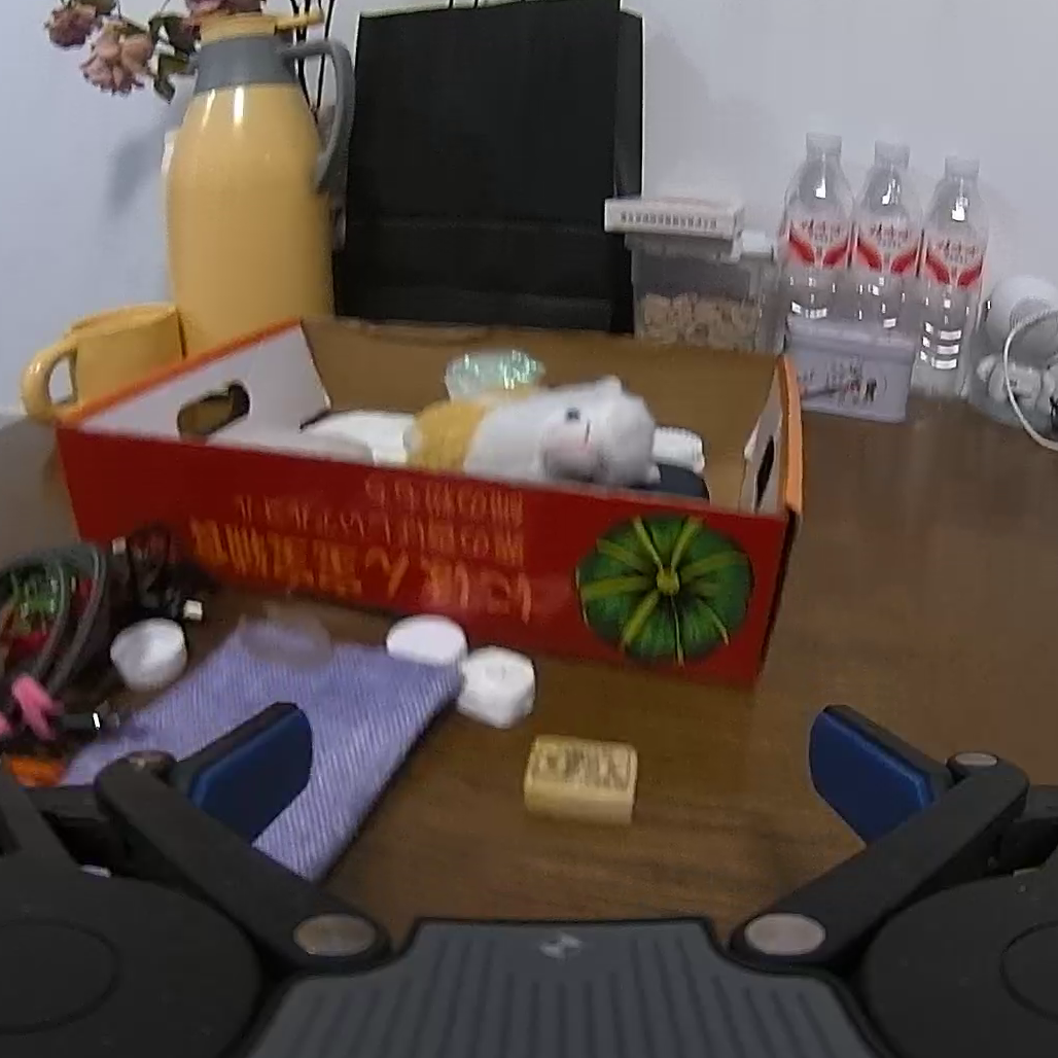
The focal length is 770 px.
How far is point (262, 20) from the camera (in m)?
0.468
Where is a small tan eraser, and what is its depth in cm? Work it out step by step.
Location: (575, 778)
Edges: (525, 772), (634, 785)
Span in pixels = sqrt((634 - 525)**2 + (785 - 772)**2) = 110 px
Physical span ~ 3.1 cm
Depth = focal length * physical span / span in pixels = 770 * 3.1 / 110 = 21.7 cm
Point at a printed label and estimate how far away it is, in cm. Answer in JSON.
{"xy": [884, 244], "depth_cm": 58.5}
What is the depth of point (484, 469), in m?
0.330
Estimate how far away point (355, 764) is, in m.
0.213
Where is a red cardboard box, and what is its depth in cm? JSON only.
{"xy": [564, 569], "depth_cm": 26.1}
